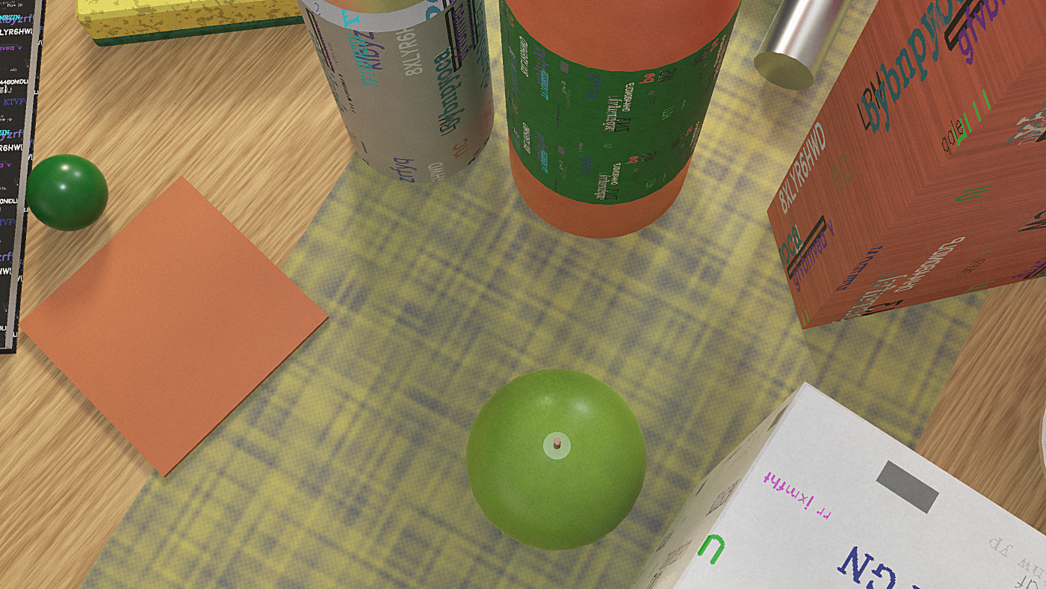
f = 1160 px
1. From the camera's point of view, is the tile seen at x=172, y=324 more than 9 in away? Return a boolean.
True
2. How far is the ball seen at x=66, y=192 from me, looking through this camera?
18.2 in.
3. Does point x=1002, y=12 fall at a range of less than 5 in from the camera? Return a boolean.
False
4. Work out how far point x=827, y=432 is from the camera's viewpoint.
10.3 in.
